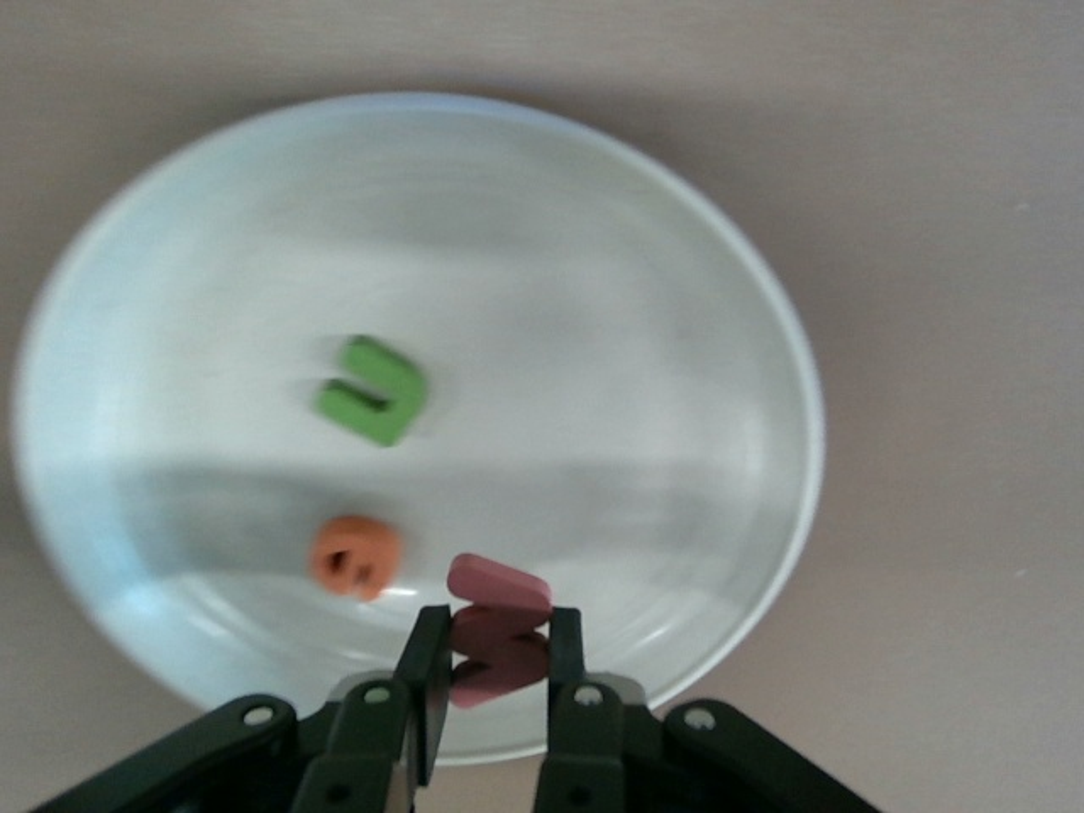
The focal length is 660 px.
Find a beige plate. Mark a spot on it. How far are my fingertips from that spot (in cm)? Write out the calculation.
Where the fingertips would meet: at (503, 647), depth: about 16.4 cm
Beige plate: at (678, 271), depth: about 15.9 cm
Forward = object depth - fingertip depth = 15.9 - 16.4 = -0.5 cm
Right of the fingertips: about 4.3 cm
Down from the fingertips: about -9.3 cm
Total distance = sqrt(forward^2 + right^2 + down^2) = sqrt((-0.5)^2 + 4.3^2 + (-9.3)^2) = 10.3 cm
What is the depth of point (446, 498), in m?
0.194
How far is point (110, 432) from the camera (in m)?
0.164
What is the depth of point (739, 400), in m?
0.175
